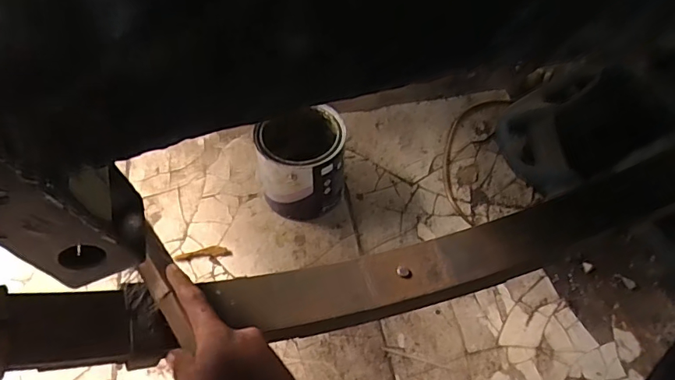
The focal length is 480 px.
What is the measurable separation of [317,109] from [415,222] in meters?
0.26

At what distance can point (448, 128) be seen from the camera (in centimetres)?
96.2

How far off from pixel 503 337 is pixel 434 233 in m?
0.20

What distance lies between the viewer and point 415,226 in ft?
2.77

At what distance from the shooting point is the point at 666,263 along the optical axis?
778 millimetres

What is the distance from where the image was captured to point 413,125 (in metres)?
0.97

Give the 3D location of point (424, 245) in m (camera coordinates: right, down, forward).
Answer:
(0.100, 0.064, 0.552)

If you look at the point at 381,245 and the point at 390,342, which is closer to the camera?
the point at 390,342

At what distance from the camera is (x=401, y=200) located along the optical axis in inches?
34.41

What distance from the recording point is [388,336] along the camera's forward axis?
73.6 cm

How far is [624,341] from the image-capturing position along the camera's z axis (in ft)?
2.41

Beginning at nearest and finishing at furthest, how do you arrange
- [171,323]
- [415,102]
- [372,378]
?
1. [171,323]
2. [372,378]
3. [415,102]

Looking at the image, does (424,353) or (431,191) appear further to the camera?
(431,191)

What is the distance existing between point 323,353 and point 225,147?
45.0 cm

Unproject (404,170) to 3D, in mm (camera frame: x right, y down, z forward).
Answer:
(129, -38, 914)

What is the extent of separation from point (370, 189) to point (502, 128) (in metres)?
0.28

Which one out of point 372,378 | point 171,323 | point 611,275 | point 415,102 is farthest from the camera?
point 415,102

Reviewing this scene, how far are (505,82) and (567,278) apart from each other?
16.92 inches

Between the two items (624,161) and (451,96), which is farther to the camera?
(451,96)

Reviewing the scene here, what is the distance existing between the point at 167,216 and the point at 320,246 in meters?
0.28

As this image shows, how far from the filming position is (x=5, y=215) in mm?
243

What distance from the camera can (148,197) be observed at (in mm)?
879

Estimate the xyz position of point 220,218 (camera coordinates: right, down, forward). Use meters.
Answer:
(-0.207, 0.051, 0.852)
